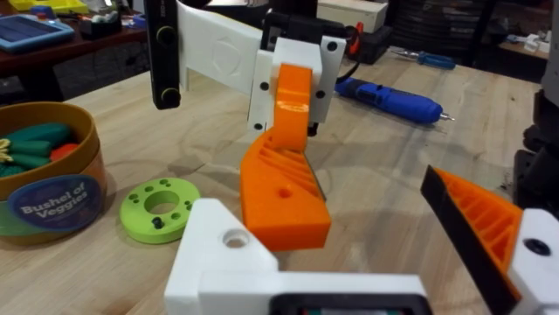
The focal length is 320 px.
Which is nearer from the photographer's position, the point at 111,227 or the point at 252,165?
the point at 252,165

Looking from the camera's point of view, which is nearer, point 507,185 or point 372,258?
point 372,258

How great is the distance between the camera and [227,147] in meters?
0.479

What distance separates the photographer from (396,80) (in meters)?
0.741

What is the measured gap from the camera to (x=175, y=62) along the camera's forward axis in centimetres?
31.4

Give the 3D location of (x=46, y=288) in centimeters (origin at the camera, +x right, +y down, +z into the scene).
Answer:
(-20.5, 11.4, 28.4)

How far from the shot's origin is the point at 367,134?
1.764 feet

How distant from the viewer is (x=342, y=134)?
1.747 feet

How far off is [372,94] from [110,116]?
1.502 ft

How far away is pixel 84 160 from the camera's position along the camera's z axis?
304 mm

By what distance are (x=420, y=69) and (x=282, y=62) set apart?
724 millimetres

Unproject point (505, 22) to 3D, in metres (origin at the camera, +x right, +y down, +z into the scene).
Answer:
(1.241, -0.751, 1.728)

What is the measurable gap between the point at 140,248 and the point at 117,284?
4.2cm

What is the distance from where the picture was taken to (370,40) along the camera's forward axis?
0.788 m

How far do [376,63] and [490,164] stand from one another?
429 millimetres

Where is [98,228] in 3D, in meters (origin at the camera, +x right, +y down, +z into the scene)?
(-0.191, 0.073, 0.339)

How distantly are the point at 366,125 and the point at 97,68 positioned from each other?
7.245 feet

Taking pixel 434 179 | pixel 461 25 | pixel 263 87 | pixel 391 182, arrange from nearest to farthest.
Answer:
pixel 434 179 → pixel 263 87 → pixel 391 182 → pixel 461 25

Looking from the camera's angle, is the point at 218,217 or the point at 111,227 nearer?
the point at 218,217

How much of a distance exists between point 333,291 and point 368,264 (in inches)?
10.52

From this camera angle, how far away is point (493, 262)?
11.3 cm

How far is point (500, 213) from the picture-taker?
0.128 meters

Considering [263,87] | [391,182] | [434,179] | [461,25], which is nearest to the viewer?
[434,179]
